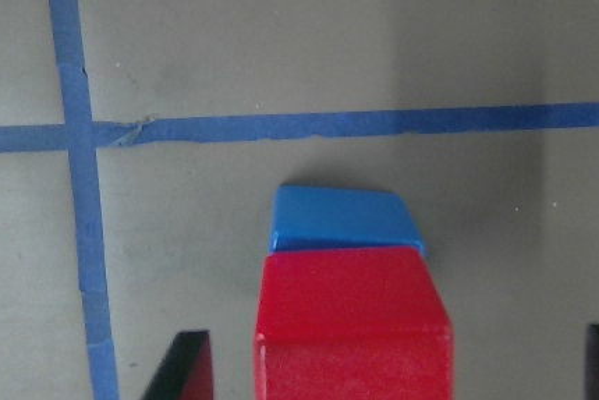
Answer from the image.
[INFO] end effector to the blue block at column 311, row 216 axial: 5.9cm
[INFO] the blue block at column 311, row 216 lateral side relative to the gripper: Left
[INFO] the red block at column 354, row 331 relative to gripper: Left: 1.0cm, then up: 0.5cm, then forward: 0.0cm
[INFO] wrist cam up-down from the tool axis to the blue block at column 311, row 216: Up: 1.8cm
